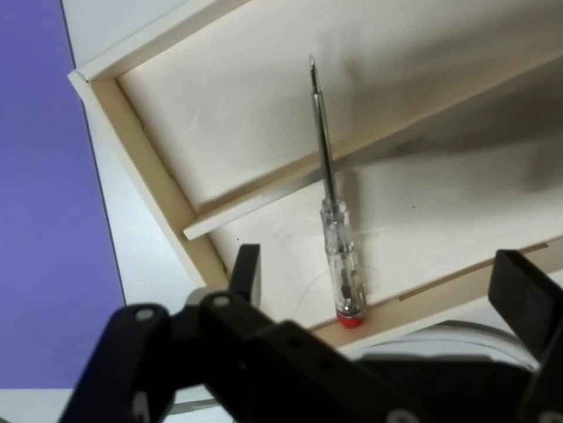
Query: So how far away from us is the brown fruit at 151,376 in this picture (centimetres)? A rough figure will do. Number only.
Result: no brown fruit visible
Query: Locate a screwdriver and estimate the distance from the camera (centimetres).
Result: 336,231, 20 centimeters
